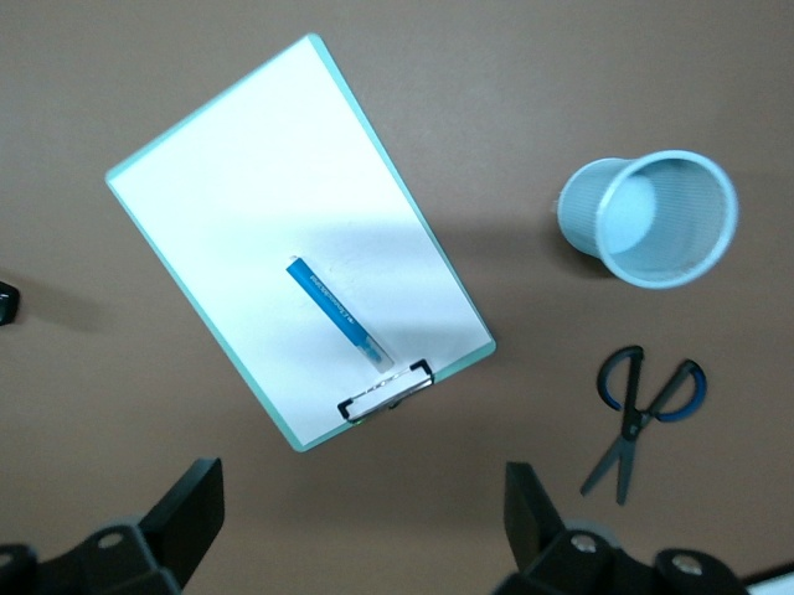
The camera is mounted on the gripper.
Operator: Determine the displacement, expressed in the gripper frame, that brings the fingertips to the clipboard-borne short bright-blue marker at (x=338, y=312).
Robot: Left by 4.1 centimeters; up by 1.7 centimeters; forward by 26.6 centimeters.
